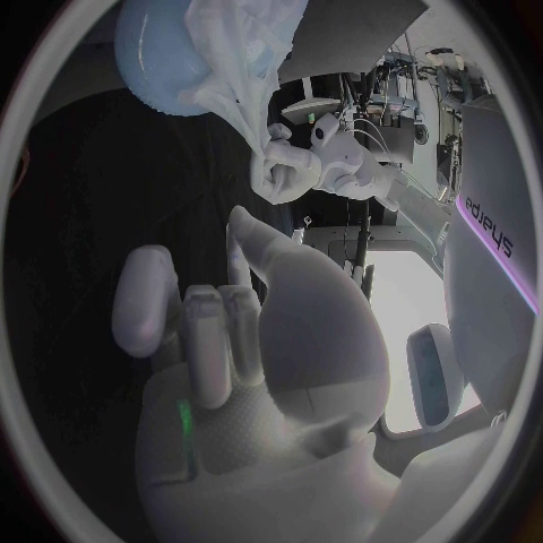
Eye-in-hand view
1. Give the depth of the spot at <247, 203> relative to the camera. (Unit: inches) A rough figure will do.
Somewhere near 46 inches.
